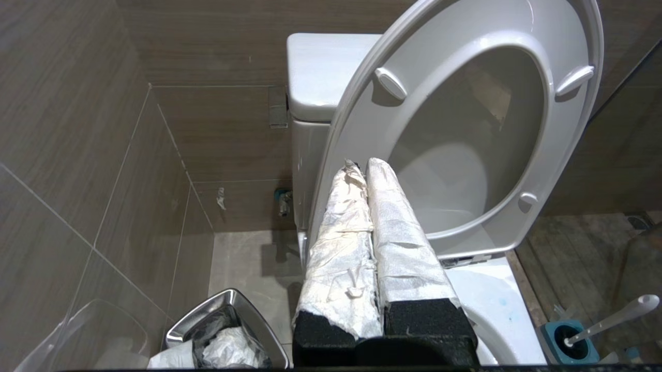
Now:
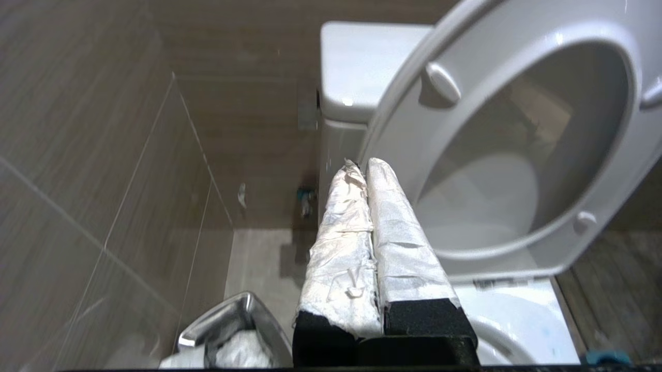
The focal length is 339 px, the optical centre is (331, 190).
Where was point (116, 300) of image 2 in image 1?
[106, 298]
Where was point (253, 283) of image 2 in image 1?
[236, 283]
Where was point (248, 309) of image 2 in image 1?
[233, 305]
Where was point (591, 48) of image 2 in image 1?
[508, 52]
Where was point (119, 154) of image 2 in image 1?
[103, 160]
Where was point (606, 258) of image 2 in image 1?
[563, 239]
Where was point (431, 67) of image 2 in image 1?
[379, 70]
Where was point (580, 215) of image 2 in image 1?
[522, 194]
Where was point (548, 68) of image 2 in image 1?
[477, 69]
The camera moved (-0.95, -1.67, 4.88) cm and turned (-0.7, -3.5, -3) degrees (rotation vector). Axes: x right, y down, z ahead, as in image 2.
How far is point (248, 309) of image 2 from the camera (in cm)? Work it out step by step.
Match in image 1: (233, 305)
Lens distortion: small
Without the rotation = (233, 305) rotated by (0.7, 3.5, 3) degrees = (250, 294)
Shift in y = 294 - 309 = -15 px
Pixels from centre = 294 - 190 = 104 px
Depth = (focal length × move down - pixels from centre × move ahead) / shift = (339 × (-1.67) - 104 × 4.88) / (-15) = (-566.13 - 507.52) / (-15) = -1073.65 / (-15) = 71.6 cm
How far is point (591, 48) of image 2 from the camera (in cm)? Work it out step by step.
Match in image 1: (508, 52)
Lens distortion: small
Without the rotation = (508, 52) rotated by (0.7, 3.5, 3) degrees = (544, 53)
Shift in x = 544 - 591 = -47 px
Pixels from centre = 544 - 331 = 213 px
Depth = (focal length × move right - pixels from centre × move ahead) / shift = (339 × (-0.95) - 213 × 4.88) / (-47) = (-322.05 - 1039.44) / (-47) = -1361.49 / (-47) = 29.0 cm
